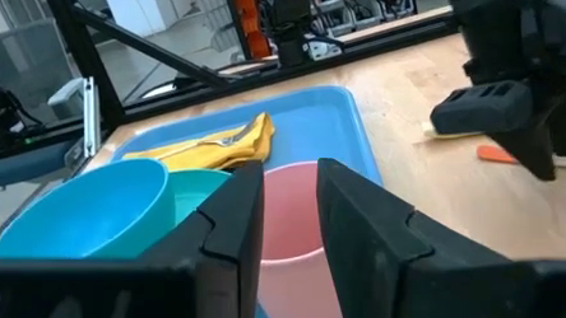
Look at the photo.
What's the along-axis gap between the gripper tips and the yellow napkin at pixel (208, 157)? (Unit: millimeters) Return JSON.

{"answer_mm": 330}

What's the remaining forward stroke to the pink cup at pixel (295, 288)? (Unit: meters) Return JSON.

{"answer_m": 0.049}

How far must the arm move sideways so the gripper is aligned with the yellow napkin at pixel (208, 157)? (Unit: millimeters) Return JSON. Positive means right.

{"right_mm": -57}

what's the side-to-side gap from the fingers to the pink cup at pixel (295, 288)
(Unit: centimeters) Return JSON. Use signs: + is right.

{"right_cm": 1.1}

